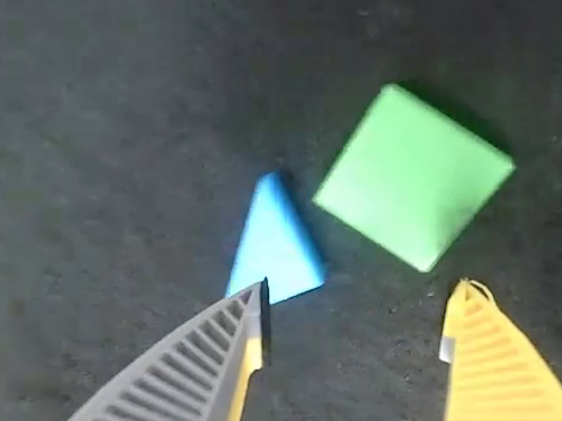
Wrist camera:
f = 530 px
Is it the green square seen at (413, 176) or the point at (316, 288) that's farther from the camera?

the point at (316, 288)

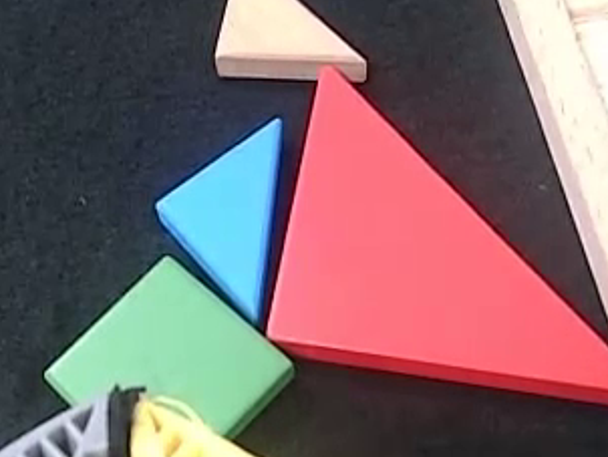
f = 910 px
Is it the small tan triangle seen at (278, 21) or the large red triangle seen at (409, 276) that's farther from the camera?

the small tan triangle

